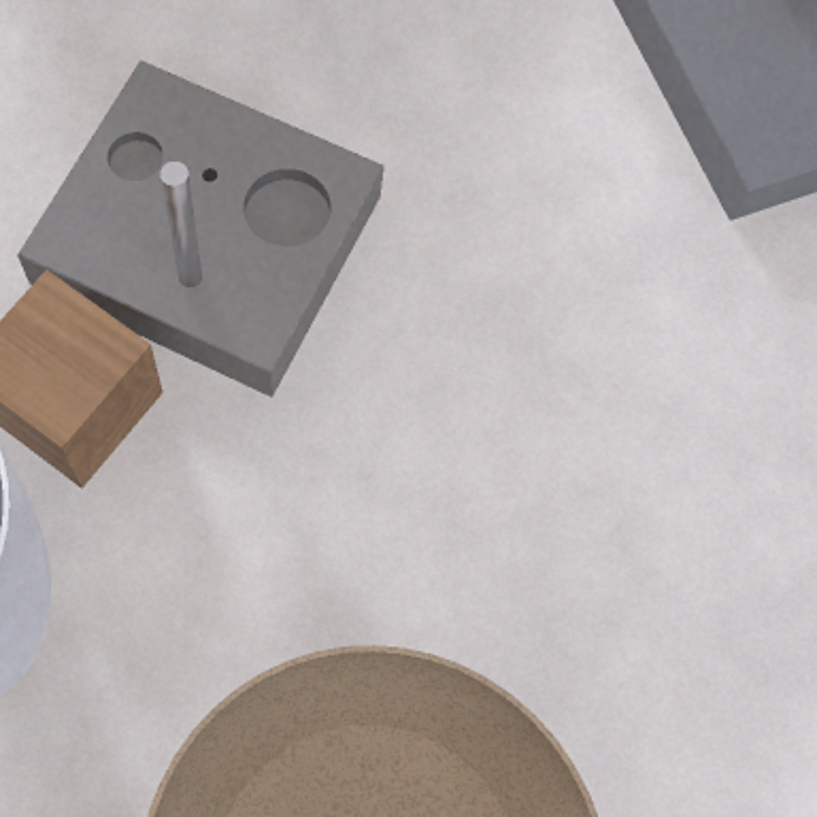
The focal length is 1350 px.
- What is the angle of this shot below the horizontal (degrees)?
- 69 deg
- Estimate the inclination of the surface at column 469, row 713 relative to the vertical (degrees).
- 34 deg
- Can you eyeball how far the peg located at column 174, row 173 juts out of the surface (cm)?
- 6 cm
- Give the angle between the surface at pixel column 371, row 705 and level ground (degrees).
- 50 deg
